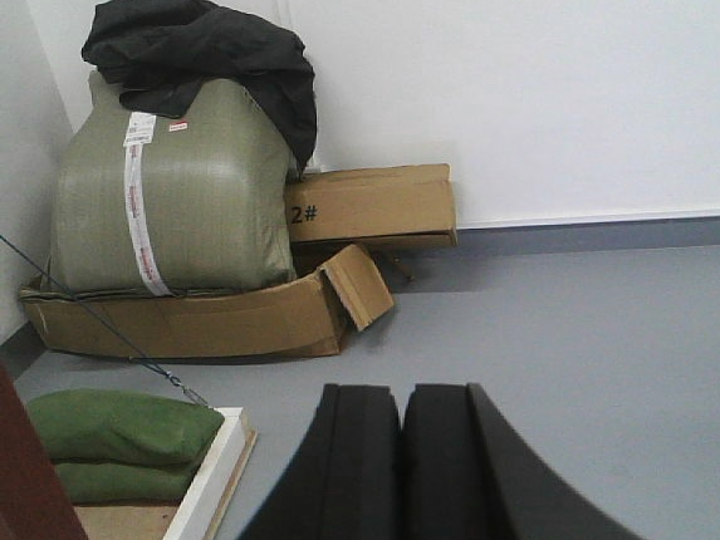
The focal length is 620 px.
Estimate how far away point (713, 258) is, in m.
1.97
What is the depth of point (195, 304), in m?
1.62
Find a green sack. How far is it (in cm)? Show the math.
Pixel: (118, 426)
Edge pixels: (122, 462), (126, 391)
Size in pixels = √((126 - 122)² + (462 - 391)²) = 71 px
Real size ≈ 15.3 cm
Depth = focal length · real size / size in pixels = 620 · 15.3 / 71 = 133.6 cm
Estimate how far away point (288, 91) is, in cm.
173.0
